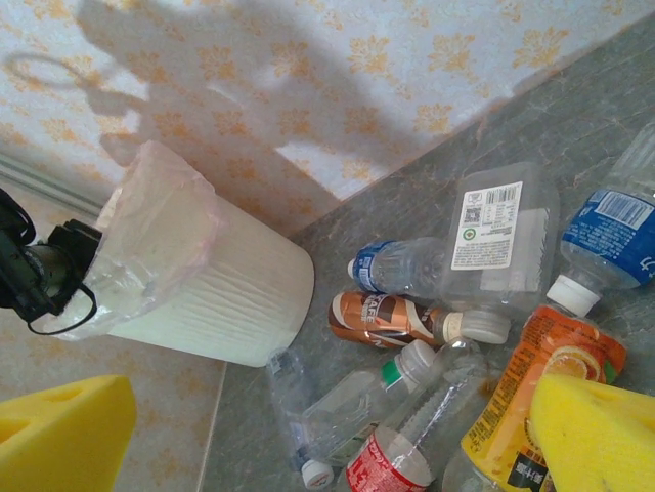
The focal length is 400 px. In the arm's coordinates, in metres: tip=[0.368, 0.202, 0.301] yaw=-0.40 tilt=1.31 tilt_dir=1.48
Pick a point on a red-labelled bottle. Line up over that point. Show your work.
Red-labelled bottle: pixel (394, 466)
Spot straight below the gripper: below the image
Error right in the image ~ -0.172 m
Error up in the image ~ 0.042 m
Image right, in the arm's axes = (cos(yaw), sin(yaw)) = (cos(-0.40), sin(-0.40)) = (0.921, -0.389)
Image up, in the arm's axes = (-sin(yaw), cos(yaw)) = (0.389, 0.921)
Move = error right * image right + error up * image up = -0.172 * (0.921, -0.389) + 0.042 * (0.389, 0.921) = (-0.142, 0.106) m
Target = tip + move = (0.368, 0.202) + (-0.142, 0.106) = (0.226, 0.308) m
Length of the move = sqrt((-0.142)**2 + 0.106**2) = 0.177 m
Lined up to begin with (within 0.02 m)? 0.177 >= 0.02, so no
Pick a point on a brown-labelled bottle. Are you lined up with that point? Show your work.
Brown-labelled bottle: pixel (394, 320)
Spot straight below the gripper: below the image
Error right in the image ~ -0.159 m
Error up in the image ~ 0.177 m
Image right, in the arm's axes = (cos(yaw), sin(yaw)) = (cos(-0.40), sin(-0.40)) = (0.921, -0.389)
Image up, in the arm's axes = (-sin(yaw), cos(yaw)) = (0.389, 0.921)
Move = error right * image right + error up * image up = -0.159 * (0.921, -0.389) + 0.177 * (0.389, 0.921) = (-0.078, 0.225) m
Target = tip + move = (0.368, 0.202) + (-0.078, 0.225) = (0.290, 0.427) m
Length of the move = sqrt((-0.078)**2 + 0.225**2) = 0.238 m
Lined up (within 0.02 m)? 0.238 >= 0.02, so no
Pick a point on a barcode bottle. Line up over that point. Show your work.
Barcode bottle: pixel (501, 231)
Spot straight below the gripper: below the image
Error right in the image ~ -0.024 m
Error up in the image ~ 0.207 m
Image right, in the arm's axes = (cos(yaw), sin(yaw)) = (cos(-0.40), sin(-0.40)) = (0.921, -0.389)
Image up, in the arm's axes = (-sin(yaw), cos(yaw)) = (0.389, 0.921)
Move = error right * image right + error up * image up = -0.024 * (0.921, -0.389) + 0.207 * (0.389, 0.921) = (0.058, 0.200) m
Target = tip + move = (0.368, 0.202) + (0.058, 0.200) = (0.426, 0.402) m
Length of the move = sqrt(0.058**2 + 0.200**2) = 0.208 m
Lined up to begin with (within 0.02 m)? 0.208 >= 0.02, so no
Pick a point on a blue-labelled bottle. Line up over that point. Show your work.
Blue-labelled bottle: pixel (390, 267)
Spot straight below the gripper: below the image
Error right in the image ~ -0.141 m
Error up in the image ~ 0.226 m
Image right, in the arm's axes = (cos(yaw), sin(yaw)) = (cos(-0.40), sin(-0.40)) = (0.921, -0.389)
Image up, in the arm's axes = (-sin(yaw), cos(yaw)) = (0.389, 0.921)
Move = error right * image right + error up * image up = -0.141 * (0.921, -0.389) + 0.226 * (0.389, 0.921) = (-0.042, 0.263) m
Target = tip + move = (0.368, 0.202) + (-0.042, 0.263) = (0.326, 0.465) m
Length of the move = sqrt((-0.042)**2 + 0.263**2) = 0.266 m
Lined up to begin with (within 0.02 m)? 0.266 >= 0.02, so no
